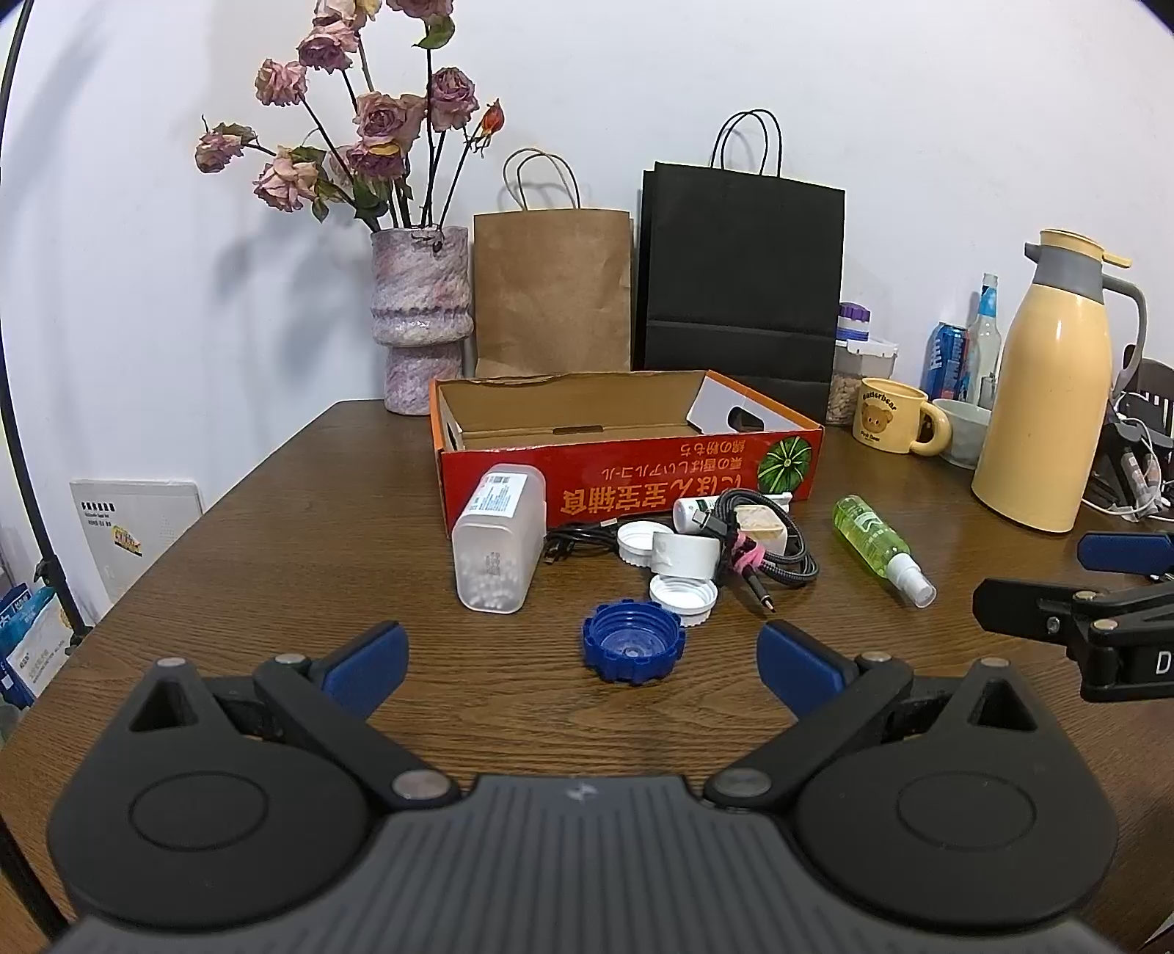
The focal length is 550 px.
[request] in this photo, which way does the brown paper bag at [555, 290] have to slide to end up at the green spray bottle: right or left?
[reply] right
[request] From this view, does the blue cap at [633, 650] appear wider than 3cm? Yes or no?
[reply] yes
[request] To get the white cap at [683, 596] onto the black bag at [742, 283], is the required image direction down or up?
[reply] up
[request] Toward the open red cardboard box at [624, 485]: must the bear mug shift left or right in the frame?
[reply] left
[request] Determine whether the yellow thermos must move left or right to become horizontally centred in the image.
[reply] left
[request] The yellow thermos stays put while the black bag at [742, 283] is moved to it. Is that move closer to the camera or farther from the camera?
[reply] closer
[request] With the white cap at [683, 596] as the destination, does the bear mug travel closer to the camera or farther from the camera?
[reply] closer
